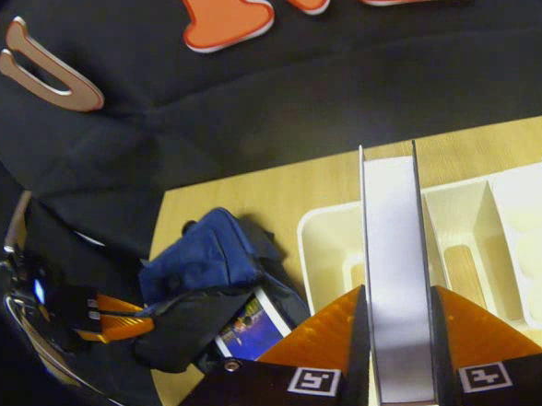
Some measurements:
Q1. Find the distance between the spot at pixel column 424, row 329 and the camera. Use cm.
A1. 11.4

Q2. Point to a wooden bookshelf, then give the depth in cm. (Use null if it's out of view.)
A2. null

